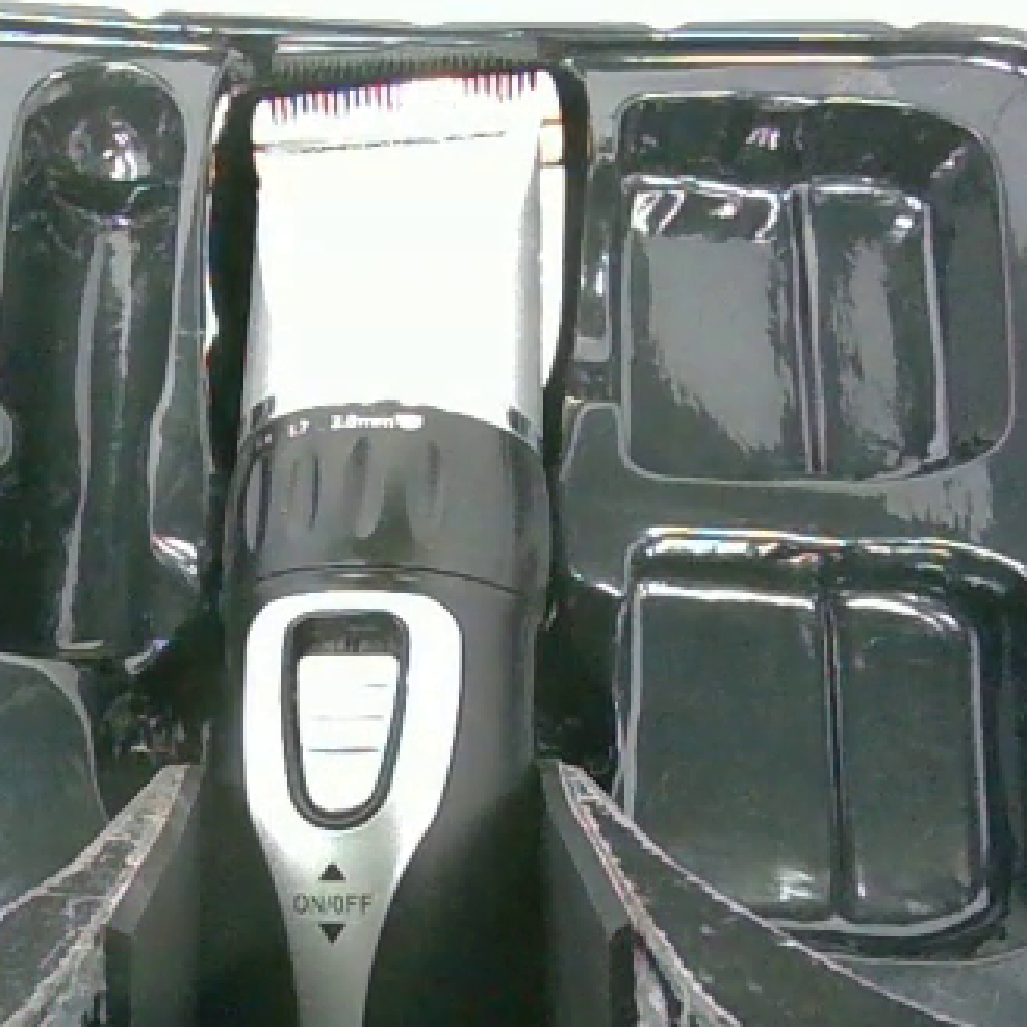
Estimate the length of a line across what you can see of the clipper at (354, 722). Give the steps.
Real size ≈ 3.2 cm
Edges: (226, 718), (532, 728)
Size in pixels = √((532 - 226)² + (728 - 718)²) = 306 px
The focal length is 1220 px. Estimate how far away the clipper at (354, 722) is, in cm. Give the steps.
Distance from the camera = focal length × real size / size in pixels = 1220 × 3.2 / 306 = 12.8 cm
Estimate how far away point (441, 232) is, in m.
0.14
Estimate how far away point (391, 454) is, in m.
0.13
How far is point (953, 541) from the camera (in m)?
0.15
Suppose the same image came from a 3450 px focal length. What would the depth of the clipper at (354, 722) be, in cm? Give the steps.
Distance from the camera = focal length × real size / size in pixels = 3450 × 3.2 / 306 = 36.1 cm
